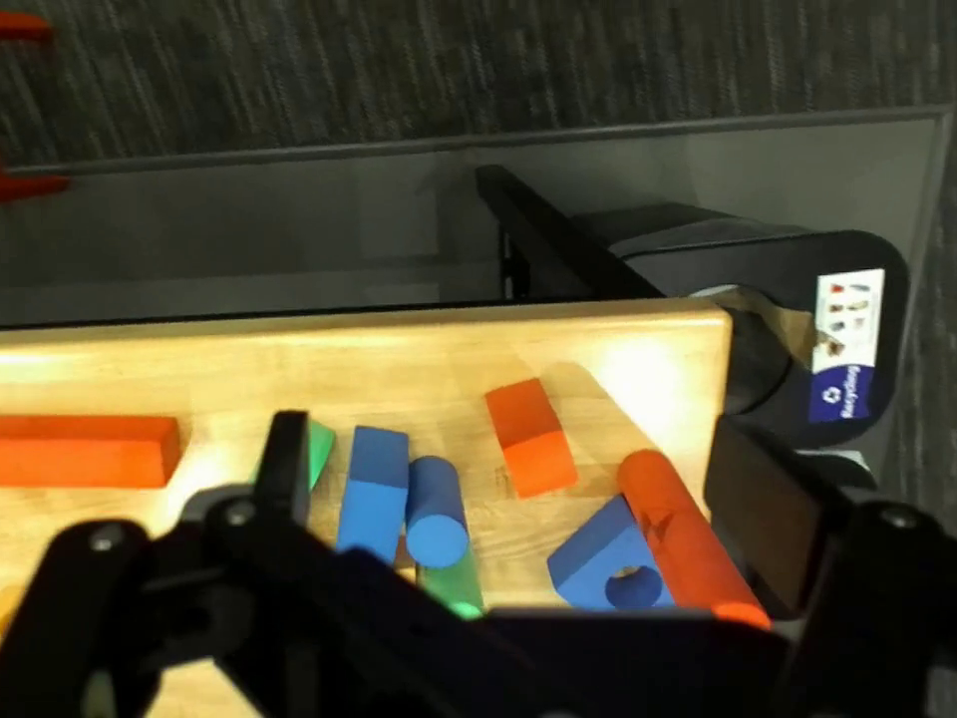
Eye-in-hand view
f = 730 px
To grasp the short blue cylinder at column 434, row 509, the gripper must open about 0.035 metres.
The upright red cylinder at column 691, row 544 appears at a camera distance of 0.402 metres.
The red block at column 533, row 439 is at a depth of 0.415 metres.
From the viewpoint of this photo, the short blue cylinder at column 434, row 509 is 0.441 metres away.
